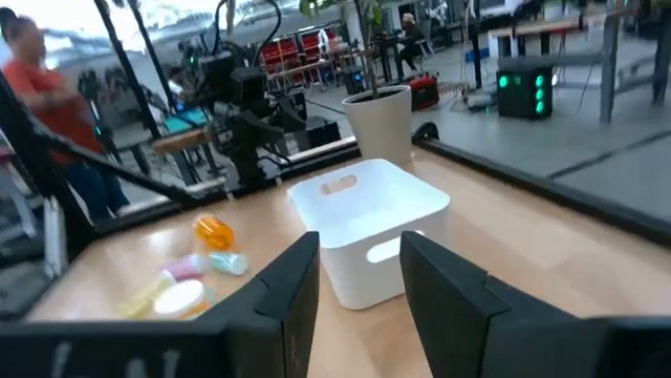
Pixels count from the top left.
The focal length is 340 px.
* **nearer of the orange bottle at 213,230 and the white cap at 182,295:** the white cap
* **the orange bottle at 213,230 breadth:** 4 cm
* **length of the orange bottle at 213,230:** 7 cm
